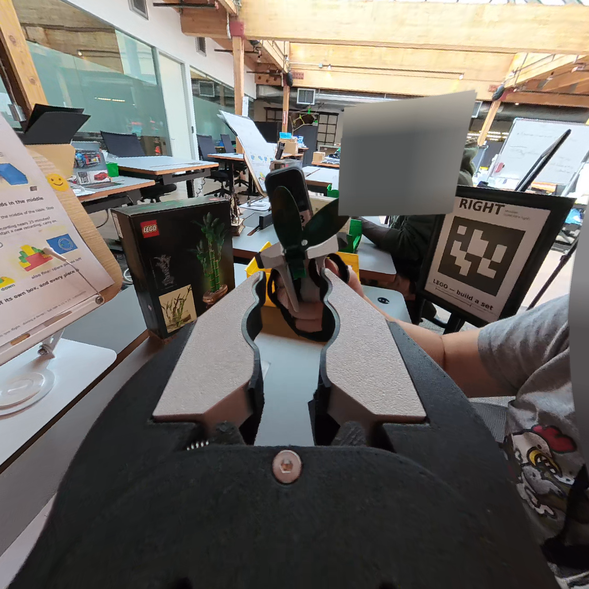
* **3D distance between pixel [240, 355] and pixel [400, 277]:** 116.8 centimeters.
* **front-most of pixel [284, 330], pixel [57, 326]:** Pixel [57, 326].
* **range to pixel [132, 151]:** 301.0 centimeters.
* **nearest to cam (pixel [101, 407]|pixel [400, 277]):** Pixel [101, 407].
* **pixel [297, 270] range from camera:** 15.6 centimeters.
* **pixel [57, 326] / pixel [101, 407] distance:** 14.3 centimeters.
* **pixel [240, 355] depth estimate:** 8.0 centimeters.
